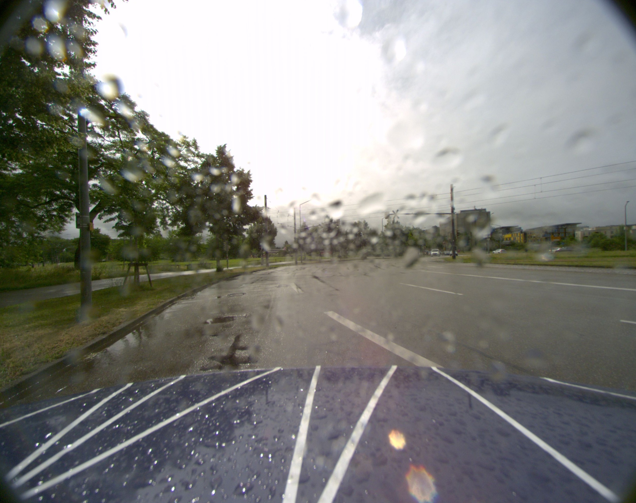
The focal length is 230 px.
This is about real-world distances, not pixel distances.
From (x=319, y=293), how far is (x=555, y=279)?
10.1 meters

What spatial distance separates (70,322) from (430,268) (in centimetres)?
1867

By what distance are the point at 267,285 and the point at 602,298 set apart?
12.0 metres

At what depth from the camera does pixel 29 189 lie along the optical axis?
15.2m

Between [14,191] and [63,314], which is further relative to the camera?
[14,191]

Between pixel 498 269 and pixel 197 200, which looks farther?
pixel 197 200

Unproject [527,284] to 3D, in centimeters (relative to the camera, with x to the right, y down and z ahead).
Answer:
(812, 128, 869)

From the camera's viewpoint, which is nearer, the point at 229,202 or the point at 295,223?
the point at 229,202

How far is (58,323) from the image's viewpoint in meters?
5.85

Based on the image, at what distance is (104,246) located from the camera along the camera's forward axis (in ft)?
254

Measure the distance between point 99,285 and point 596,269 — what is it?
26905 mm

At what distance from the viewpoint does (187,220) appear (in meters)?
18.3

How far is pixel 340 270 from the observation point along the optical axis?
19707 millimetres

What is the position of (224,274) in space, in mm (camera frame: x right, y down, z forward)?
(-7793, 1868, 18789)

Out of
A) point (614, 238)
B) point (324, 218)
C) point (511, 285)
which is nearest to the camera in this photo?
point (511, 285)

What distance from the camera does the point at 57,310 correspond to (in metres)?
7.19

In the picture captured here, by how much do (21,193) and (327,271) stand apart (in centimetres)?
2136

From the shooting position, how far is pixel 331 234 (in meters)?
47.0

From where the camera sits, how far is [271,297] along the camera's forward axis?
28.1 ft

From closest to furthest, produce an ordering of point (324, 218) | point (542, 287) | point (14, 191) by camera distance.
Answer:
1. point (542, 287)
2. point (14, 191)
3. point (324, 218)

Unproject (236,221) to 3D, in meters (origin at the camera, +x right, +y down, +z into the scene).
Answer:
(-7.33, -2.66, 20.38)

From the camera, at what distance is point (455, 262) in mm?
22142

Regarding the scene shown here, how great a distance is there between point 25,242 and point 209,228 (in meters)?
17.6
